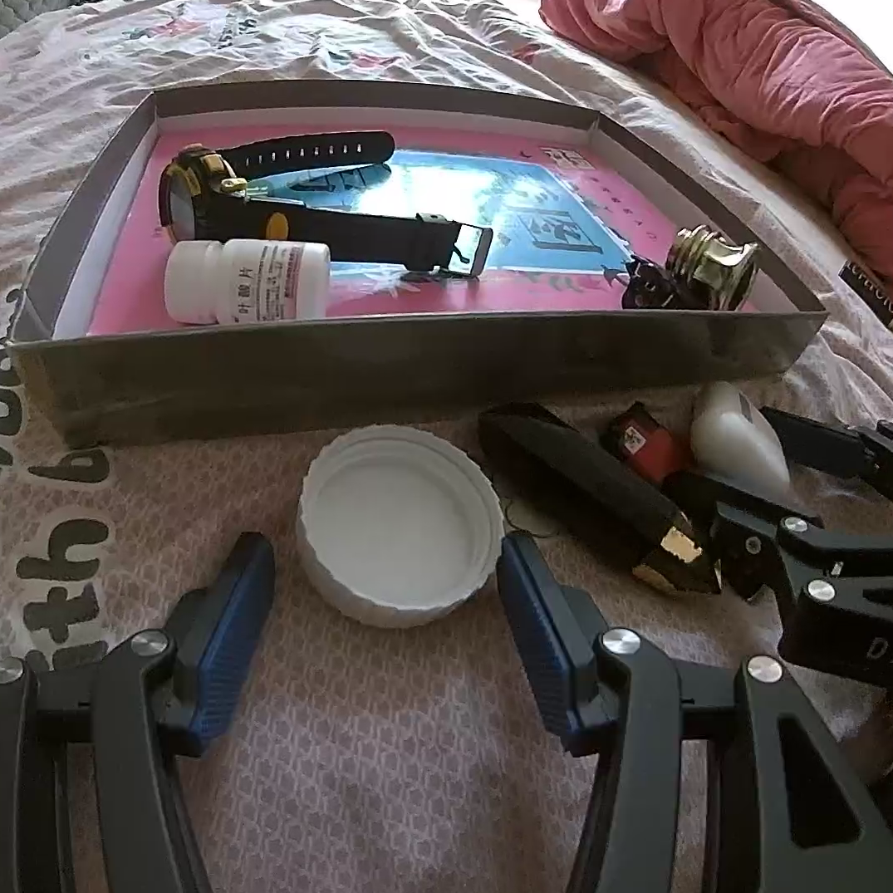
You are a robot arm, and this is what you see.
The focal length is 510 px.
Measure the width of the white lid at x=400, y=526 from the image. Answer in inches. 1.9 in
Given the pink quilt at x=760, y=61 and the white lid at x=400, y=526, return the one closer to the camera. the white lid
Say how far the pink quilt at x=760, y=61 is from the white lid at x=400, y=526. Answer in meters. 0.804 m
